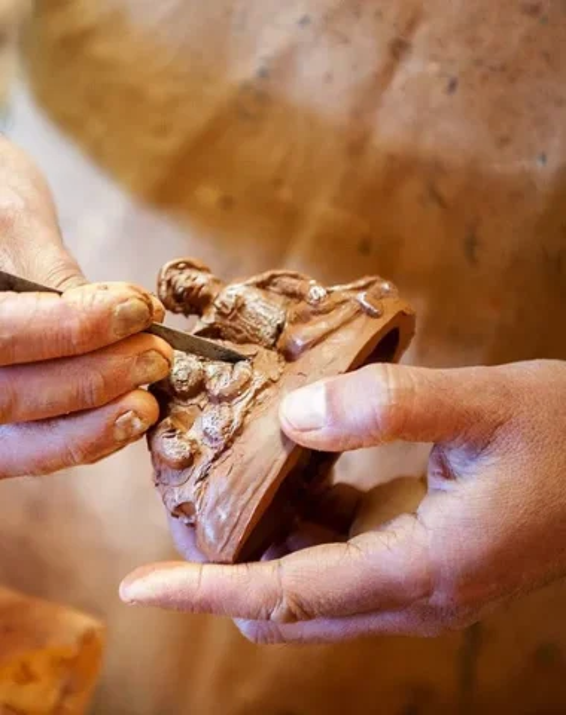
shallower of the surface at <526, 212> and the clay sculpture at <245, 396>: the clay sculpture at <245, 396>
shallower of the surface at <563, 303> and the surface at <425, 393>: the surface at <425, 393>
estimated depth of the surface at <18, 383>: 11.5 inches
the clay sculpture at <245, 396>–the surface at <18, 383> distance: 2.3 inches
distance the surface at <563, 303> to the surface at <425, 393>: 5.5 inches
